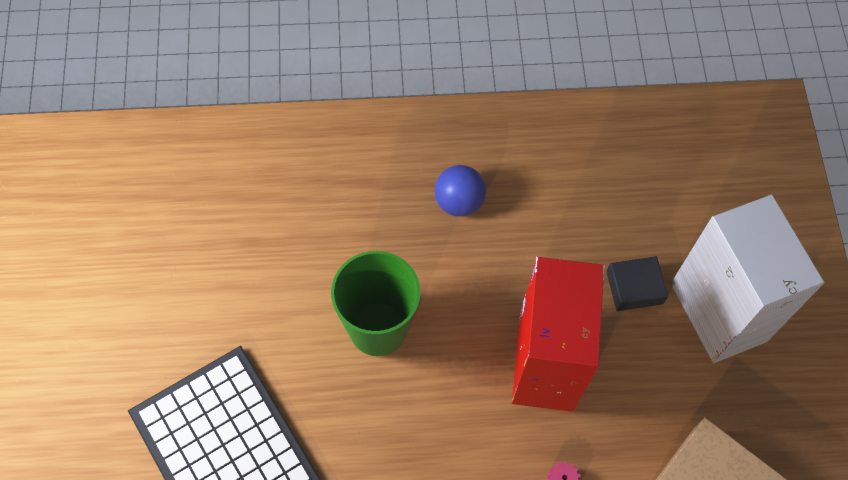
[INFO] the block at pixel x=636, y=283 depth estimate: 112.7 centimeters
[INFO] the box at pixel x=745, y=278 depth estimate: 97.8 centimeters
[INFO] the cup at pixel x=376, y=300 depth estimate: 112.9 centimeters
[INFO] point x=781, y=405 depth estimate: 110.2 centimeters
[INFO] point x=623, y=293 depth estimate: 112.2 centimeters
